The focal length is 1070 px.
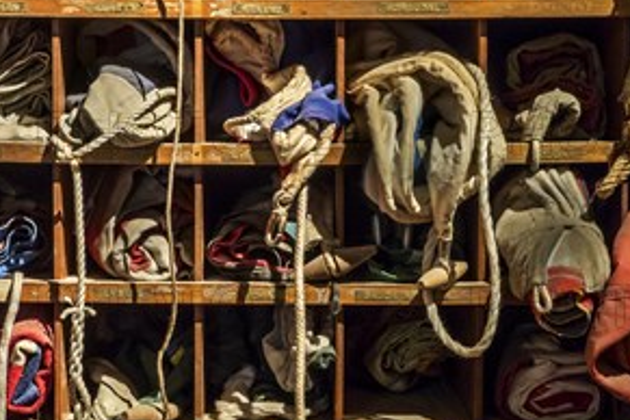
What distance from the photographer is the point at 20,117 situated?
6.98 feet

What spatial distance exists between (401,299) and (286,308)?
0.23 meters

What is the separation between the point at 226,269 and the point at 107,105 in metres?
0.40

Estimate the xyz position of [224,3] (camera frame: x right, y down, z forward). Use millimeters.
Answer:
(-173, -394, 2032)

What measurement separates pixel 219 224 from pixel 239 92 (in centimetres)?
27

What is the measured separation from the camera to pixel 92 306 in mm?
2237

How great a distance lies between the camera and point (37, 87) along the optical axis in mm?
2142

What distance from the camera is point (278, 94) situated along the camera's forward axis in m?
2.08

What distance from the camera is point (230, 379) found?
2197 mm

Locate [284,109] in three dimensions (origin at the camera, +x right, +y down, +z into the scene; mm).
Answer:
(-58, -192, 2044)

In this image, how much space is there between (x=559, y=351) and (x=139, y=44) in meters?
1.04

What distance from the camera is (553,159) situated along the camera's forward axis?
2.09 m

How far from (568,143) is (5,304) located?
1150 millimetres

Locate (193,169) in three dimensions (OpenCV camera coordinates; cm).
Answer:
(-24, -8, 212)

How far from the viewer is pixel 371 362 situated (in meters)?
2.29

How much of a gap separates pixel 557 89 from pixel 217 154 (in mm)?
679

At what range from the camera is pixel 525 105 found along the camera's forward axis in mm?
2187

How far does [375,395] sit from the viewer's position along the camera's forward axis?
2.32 m
